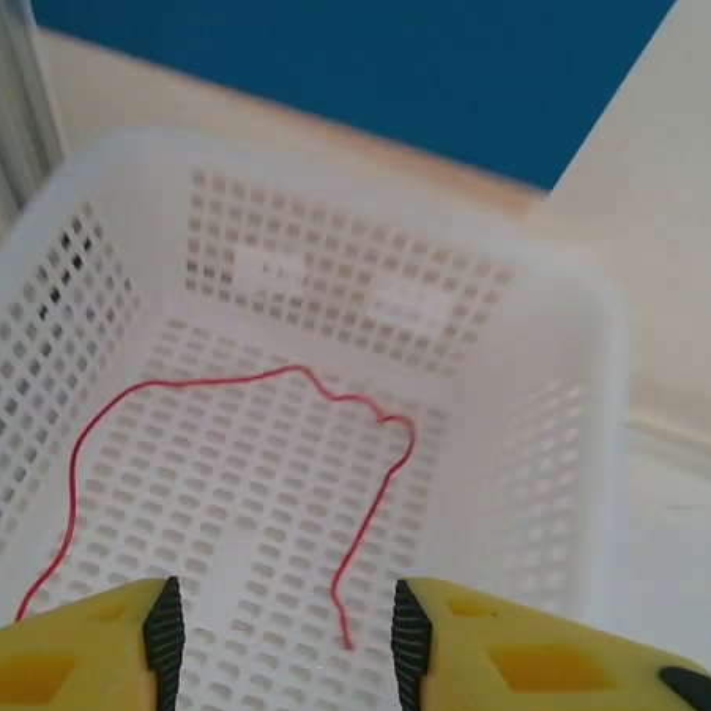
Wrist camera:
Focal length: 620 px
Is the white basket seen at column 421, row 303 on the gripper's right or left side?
right
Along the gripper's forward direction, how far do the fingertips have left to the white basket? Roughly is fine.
235 mm
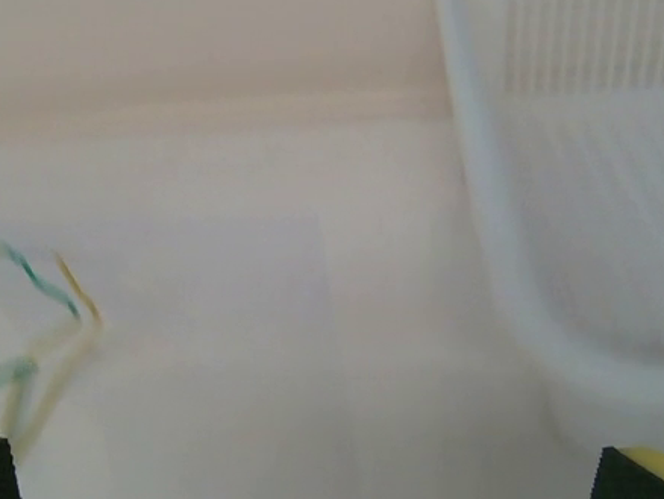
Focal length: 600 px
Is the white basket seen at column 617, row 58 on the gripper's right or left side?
right
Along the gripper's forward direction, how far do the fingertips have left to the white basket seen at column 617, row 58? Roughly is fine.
355 mm
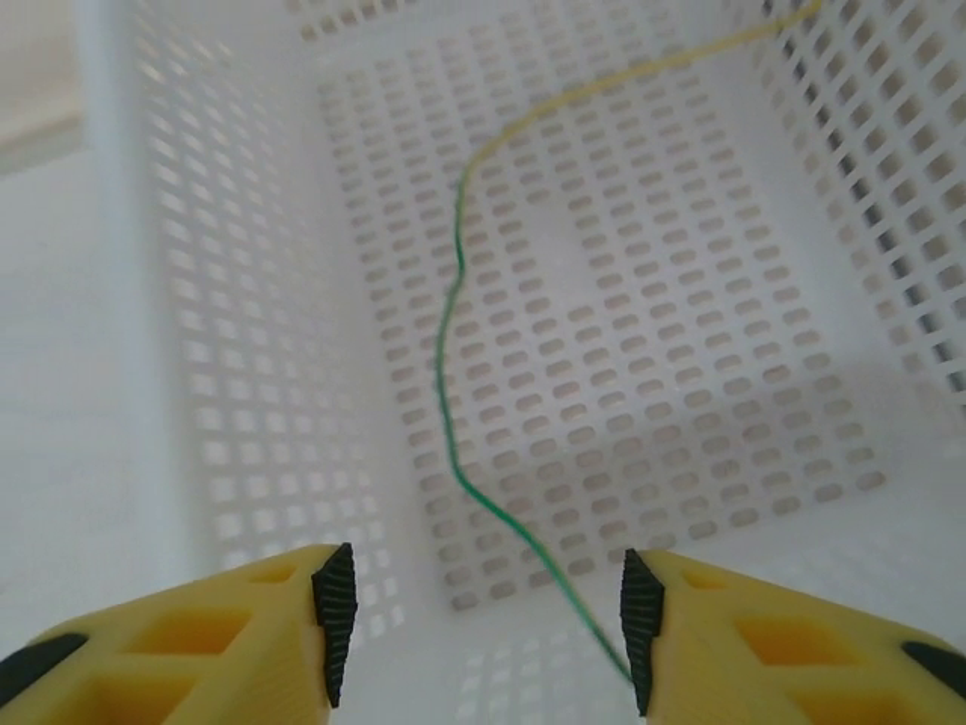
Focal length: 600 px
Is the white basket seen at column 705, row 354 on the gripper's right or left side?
right
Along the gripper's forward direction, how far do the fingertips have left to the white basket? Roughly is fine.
144 mm
